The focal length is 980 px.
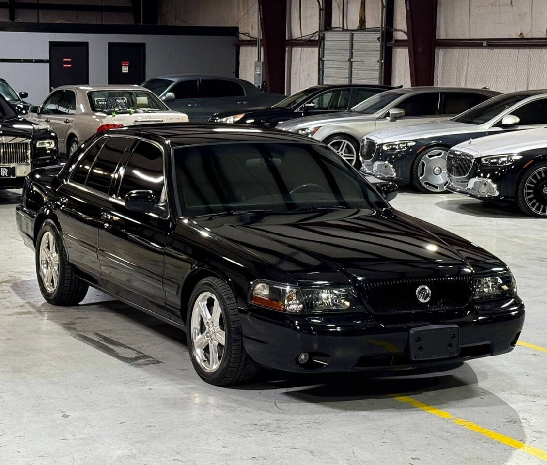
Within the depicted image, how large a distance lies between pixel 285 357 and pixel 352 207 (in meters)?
1.68

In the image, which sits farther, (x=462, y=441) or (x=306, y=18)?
(x=306, y=18)

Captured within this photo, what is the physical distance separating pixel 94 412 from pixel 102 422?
0.16 metres

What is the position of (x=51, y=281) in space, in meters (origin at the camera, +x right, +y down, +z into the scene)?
(-1.73, 0.38, 7.60)

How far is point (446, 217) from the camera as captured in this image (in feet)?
42.1

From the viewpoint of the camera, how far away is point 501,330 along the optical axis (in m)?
5.42

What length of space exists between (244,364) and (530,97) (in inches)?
409

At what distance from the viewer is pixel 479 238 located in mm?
11227

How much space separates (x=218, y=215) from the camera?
6.04 metres

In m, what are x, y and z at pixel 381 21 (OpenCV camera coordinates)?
(2.70, -5.31, 24.59)

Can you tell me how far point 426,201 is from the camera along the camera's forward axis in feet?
47.2

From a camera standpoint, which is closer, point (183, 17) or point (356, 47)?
point (356, 47)

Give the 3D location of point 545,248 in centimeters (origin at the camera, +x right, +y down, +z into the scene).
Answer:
(295, 17, 1059)

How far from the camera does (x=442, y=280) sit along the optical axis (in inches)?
210

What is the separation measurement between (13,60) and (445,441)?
1031 inches

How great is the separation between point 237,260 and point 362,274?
706 mm

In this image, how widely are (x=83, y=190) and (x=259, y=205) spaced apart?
1.61 metres

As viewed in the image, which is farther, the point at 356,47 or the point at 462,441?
the point at 356,47

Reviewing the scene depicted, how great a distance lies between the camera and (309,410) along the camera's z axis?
526 cm

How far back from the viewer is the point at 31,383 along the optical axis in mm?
5645

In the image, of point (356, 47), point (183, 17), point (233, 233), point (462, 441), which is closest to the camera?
point (462, 441)

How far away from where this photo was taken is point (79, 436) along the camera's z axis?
4812 millimetres

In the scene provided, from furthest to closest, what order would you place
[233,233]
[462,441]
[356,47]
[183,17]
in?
[183,17]
[356,47]
[233,233]
[462,441]
